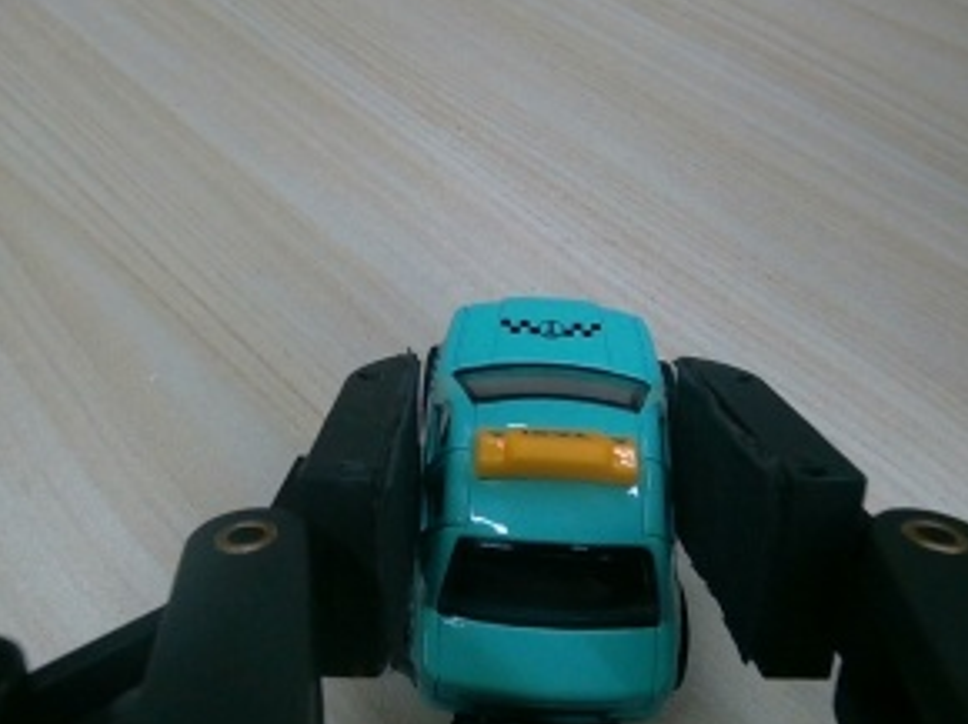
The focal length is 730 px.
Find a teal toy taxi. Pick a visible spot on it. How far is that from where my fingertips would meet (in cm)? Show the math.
Where the fingertips would meet: pixel (543, 408), depth ≈ 11.2 cm
Teal toy taxi: pixel (549, 645), depth ≈ 7.8 cm
Forward = object depth − fingertip depth = 7.8 − 11.2 = -3.4 cm
Right of the fingertips ≈ -0.2 cm
Down from the fingertips ≈ 2.4 cm
Distance = √(forward² + right² + down²) = √((-3.4)² + (-0.2)² + 2.4²) = 4.2 cm
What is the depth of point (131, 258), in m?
0.150
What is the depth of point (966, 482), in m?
0.126
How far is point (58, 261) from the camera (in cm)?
14.9
